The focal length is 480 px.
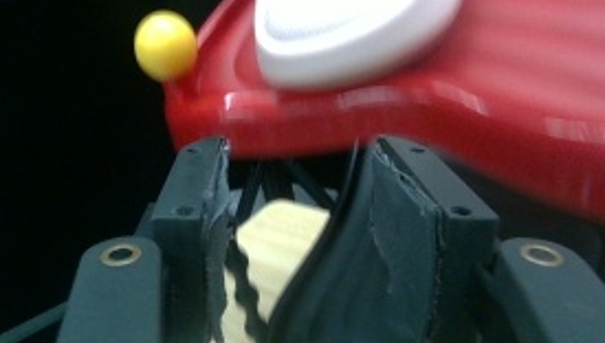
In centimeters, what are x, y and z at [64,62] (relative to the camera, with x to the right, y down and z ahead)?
(-58.0, -26.5, 110.7)

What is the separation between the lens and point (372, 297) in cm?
35.0

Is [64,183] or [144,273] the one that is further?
[64,183]

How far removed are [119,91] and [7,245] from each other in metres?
0.469

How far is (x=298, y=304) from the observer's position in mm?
363

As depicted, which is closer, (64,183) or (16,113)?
(16,113)

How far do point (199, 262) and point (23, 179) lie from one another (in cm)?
119.6

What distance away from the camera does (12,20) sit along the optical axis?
0.989 m

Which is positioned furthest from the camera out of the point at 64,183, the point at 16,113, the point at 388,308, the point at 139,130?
the point at 139,130

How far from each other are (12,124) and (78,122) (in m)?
0.158

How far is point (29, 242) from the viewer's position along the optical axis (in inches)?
43.97

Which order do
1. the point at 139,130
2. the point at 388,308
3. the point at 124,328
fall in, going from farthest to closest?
the point at 139,130, the point at 388,308, the point at 124,328

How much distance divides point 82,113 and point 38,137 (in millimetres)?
124

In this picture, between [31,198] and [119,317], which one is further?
[31,198]

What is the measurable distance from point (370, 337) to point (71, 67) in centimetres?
106.7

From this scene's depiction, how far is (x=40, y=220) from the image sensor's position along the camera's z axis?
1.125m

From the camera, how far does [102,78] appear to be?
1193 millimetres

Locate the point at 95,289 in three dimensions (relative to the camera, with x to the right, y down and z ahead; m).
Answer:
(-0.027, 0.015, 0.060)

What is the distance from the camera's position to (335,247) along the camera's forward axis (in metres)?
0.364

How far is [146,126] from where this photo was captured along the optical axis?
1.312 m

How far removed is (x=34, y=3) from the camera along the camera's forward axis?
40.04 inches

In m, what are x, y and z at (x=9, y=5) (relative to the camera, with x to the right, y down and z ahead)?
(-0.644, -0.365, 0.979)

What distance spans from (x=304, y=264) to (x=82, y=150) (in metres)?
0.995
